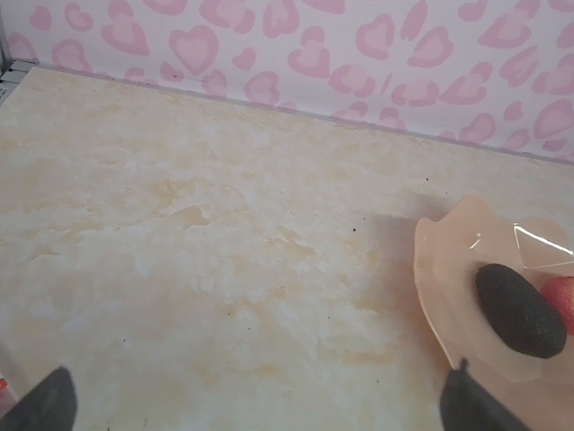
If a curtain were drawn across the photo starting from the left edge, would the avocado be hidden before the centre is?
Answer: no
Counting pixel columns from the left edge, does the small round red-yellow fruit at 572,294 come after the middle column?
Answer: yes
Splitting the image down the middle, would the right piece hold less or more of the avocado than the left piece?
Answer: more
